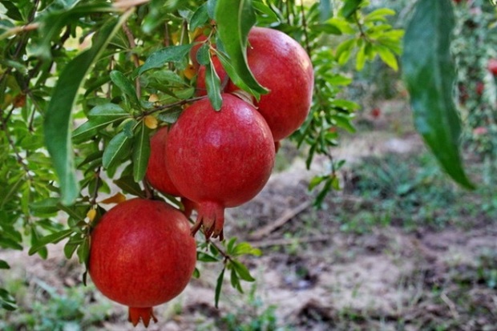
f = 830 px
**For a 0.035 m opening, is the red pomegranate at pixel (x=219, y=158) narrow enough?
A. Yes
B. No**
B.

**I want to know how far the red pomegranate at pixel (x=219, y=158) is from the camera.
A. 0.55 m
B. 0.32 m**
A.

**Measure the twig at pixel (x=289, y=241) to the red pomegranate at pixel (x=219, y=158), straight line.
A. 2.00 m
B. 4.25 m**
A.

